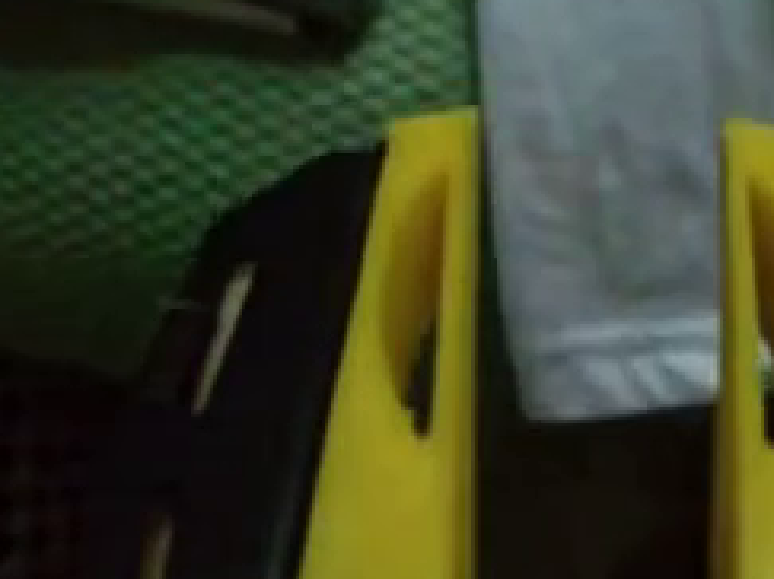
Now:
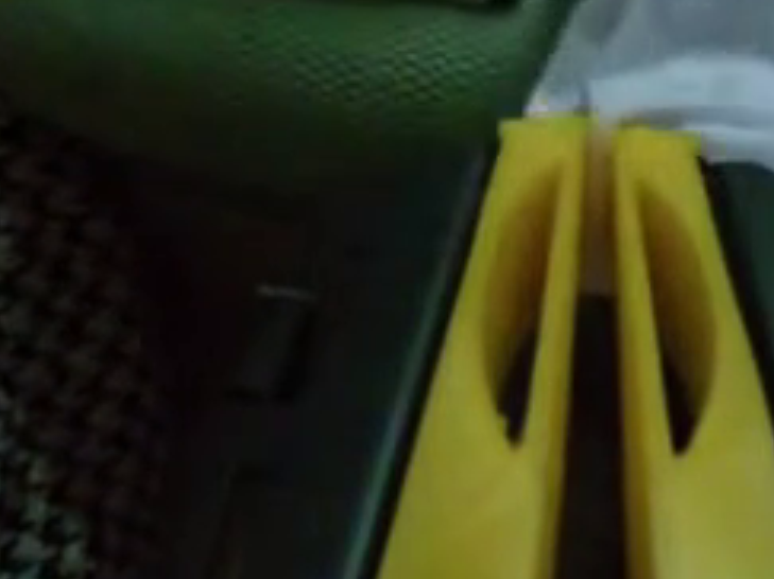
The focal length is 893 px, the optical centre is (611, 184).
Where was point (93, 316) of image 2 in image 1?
out of view
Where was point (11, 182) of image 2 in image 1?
out of view
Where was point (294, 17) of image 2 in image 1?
out of view
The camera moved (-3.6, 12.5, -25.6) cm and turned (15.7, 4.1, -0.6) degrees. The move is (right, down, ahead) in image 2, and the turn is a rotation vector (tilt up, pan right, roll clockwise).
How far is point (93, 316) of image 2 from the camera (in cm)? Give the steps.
In image 1: out of view, so can't triangulate
Depth by eye ~ 55.7 cm
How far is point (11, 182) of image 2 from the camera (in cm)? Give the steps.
In image 1: out of view, so can't triangulate
Depth by eye ~ 46.7 cm
